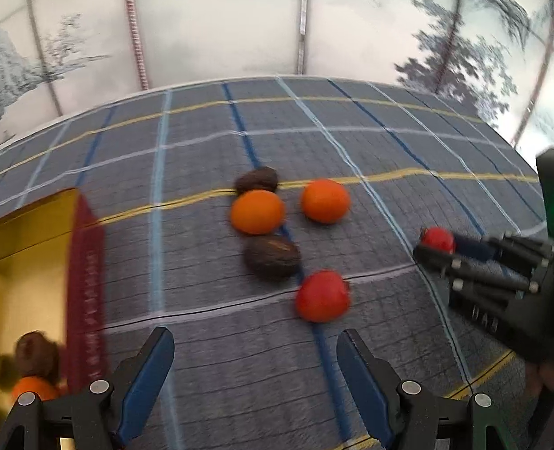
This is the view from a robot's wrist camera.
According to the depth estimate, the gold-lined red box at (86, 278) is 14.6 cm from the camera.
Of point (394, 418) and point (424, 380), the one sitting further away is point (424, 380).
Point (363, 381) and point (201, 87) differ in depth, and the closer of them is point (363, 381).
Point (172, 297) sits 17.3 cm from the camera.
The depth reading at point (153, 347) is 8.3 cm.
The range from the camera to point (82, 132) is 34.6 cm.
